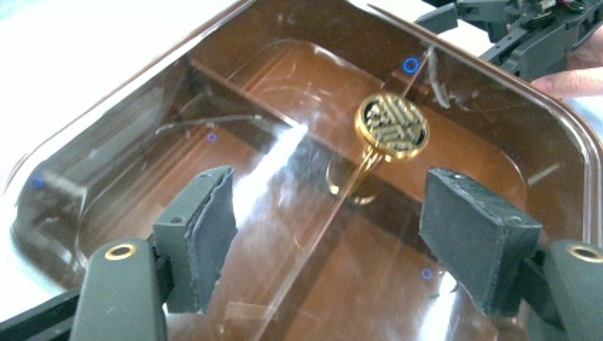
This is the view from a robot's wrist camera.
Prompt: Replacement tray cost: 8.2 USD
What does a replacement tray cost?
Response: 8.2 USD

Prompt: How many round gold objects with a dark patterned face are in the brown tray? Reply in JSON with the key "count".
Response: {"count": 1}

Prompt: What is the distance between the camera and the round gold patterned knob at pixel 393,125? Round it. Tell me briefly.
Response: About 13 cm from the camera.

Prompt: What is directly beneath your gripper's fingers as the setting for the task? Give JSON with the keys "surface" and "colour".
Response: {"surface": "glossy divided tray", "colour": "brown"}

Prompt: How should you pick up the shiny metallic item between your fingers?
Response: Grip its round head gently by the edges.

